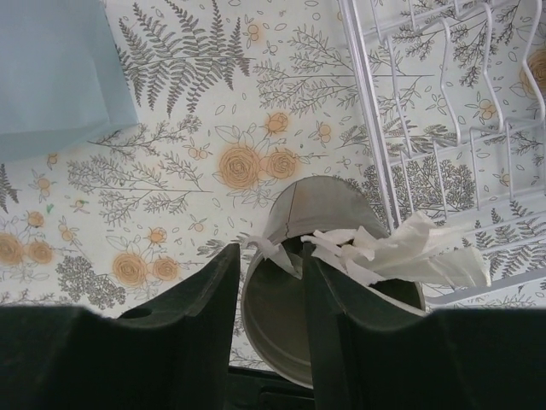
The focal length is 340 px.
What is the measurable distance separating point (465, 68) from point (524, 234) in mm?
169

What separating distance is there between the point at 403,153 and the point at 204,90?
0.196 meters

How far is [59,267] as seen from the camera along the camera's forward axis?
380mm

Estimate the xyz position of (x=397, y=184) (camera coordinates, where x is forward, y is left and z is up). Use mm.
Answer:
(320, -119, 24)

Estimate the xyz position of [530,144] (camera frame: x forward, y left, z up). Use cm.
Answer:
(29.9, -23.2, 5.8)

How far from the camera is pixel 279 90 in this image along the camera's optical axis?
0.308 metres

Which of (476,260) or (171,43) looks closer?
(476,260)

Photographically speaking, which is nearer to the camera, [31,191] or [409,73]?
[409,73]

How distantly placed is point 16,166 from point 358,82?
1.175 ft

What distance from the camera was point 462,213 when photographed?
1.054 ft

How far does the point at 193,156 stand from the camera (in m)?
0.332

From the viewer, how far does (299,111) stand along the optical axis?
0.311 metres

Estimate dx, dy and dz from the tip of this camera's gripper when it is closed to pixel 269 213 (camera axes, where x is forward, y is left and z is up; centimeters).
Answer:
(19.0, 0.3, 1.5)

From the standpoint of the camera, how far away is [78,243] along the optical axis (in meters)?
0.370

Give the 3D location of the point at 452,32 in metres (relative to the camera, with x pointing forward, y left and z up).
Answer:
(0.282, -0.153, 0.150)

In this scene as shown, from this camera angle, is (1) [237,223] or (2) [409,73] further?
(1) [237,223]

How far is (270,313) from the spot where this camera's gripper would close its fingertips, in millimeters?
104

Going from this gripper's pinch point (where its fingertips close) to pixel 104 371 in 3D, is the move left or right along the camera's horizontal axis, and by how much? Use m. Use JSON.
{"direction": "left", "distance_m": 0.018}

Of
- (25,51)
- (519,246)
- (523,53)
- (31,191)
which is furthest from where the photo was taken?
(31,191)

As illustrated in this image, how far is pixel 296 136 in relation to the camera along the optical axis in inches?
12.49

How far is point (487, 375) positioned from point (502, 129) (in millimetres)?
337

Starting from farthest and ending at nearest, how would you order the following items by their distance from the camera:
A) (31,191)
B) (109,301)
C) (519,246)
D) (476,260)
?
(109,301) > (31,191) > (519,246) > (476,260)

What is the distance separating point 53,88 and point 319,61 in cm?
20.9

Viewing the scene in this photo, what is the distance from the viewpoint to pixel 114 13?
0.303 meters

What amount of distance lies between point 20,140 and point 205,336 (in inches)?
8.32

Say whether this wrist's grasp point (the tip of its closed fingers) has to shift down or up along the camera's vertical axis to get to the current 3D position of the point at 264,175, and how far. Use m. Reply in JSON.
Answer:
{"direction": "up", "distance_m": 0.052}

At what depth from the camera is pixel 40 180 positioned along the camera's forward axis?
1.160 ft
